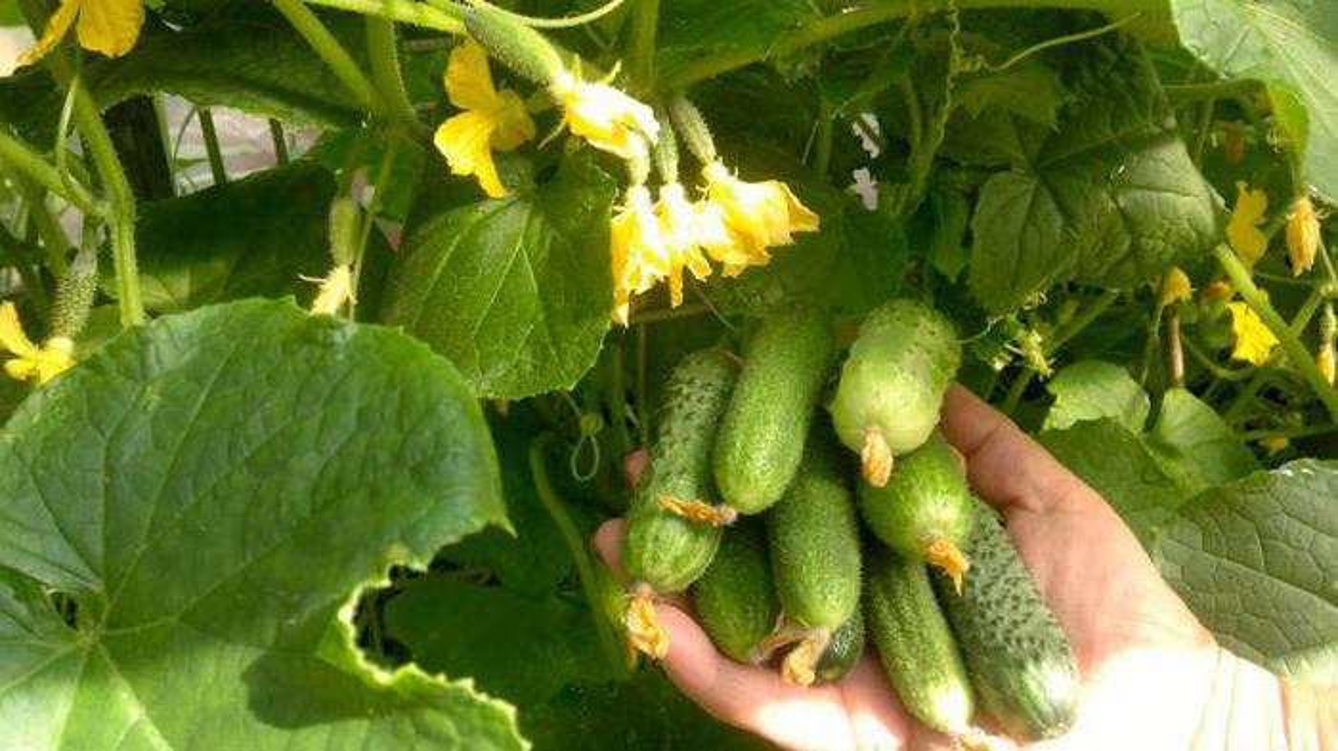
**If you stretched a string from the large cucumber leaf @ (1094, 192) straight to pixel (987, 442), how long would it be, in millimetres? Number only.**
130

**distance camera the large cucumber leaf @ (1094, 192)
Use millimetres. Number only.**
726

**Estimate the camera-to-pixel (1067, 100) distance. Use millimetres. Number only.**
723

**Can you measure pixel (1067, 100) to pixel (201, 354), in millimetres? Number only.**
312

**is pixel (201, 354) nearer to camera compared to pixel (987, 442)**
Yes.

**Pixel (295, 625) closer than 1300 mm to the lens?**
Yes.

